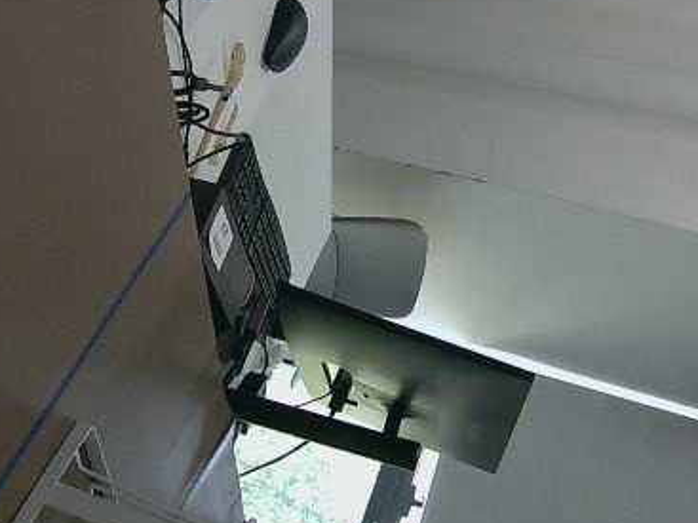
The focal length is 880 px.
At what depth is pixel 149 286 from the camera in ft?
2.556

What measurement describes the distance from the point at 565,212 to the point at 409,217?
452mm

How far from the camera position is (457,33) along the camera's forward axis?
8.615 ft

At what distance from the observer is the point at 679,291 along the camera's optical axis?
2.485 metres

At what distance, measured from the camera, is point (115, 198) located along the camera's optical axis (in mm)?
673

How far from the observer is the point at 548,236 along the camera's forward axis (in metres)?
2.480

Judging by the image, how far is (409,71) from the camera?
2.650 m

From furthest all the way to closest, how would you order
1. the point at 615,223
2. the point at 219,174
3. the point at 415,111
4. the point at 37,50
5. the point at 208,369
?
the point at 415,111, the point at 615,223, the point at 219,174, the point at 208,369, the point at 37,50

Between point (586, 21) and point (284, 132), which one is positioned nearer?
point (284, 132)

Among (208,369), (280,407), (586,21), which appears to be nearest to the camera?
(208,369)

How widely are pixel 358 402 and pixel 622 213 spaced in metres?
1.279

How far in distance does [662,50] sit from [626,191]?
60.6 centimetres

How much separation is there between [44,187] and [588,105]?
219.5cm

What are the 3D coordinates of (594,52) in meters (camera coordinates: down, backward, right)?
(-0.637, -2.753, 0.742)

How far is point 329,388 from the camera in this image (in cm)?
130.1

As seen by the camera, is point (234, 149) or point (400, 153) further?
point (400, 153)

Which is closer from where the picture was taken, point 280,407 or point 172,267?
point 172,267

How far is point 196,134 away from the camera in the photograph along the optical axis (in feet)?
3.462

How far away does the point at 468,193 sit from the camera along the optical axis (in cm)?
245.2

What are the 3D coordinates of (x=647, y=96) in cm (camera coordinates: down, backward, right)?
(-44.7, -245.6, 80.2)

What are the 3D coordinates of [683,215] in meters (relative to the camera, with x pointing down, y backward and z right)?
(-0.117, -2.328, 0.848)

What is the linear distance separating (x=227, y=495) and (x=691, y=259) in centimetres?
159.8

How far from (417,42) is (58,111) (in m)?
2.139
